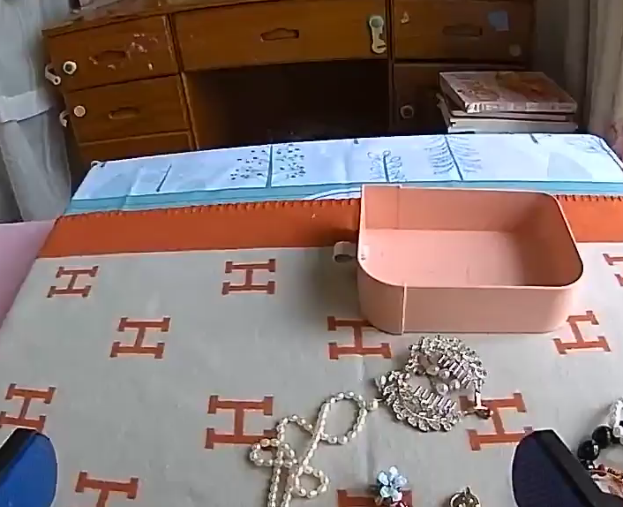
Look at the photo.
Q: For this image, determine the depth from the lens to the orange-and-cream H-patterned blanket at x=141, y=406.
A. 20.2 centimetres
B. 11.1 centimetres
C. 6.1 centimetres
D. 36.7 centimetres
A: D
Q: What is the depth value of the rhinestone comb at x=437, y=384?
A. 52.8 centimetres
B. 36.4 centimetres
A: B
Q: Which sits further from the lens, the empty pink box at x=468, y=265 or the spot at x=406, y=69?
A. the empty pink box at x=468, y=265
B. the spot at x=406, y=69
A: B
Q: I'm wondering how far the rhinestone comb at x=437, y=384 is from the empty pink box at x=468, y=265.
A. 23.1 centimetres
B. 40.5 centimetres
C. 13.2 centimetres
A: C
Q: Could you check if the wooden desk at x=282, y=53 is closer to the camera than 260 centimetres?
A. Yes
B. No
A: A
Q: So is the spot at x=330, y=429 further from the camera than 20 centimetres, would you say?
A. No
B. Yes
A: B
